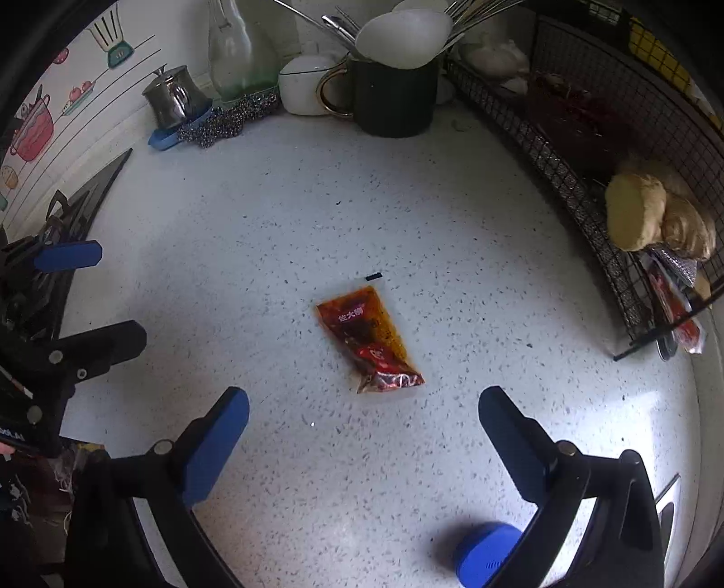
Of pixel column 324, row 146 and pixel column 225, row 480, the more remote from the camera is pixel column 324, row 146.
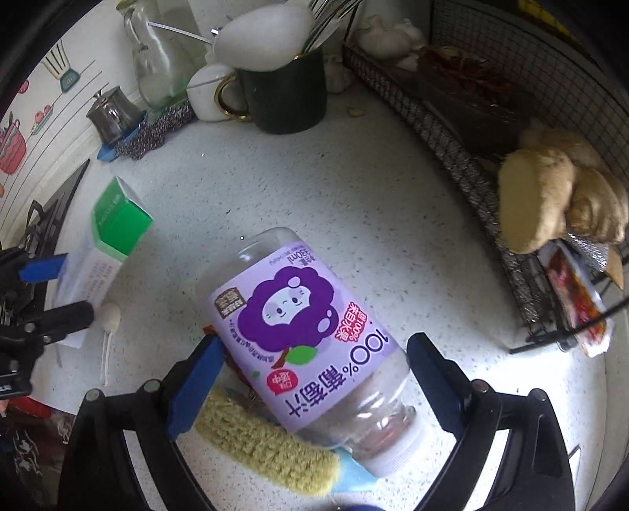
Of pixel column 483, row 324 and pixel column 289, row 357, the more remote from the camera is pixel column 483, row 324.
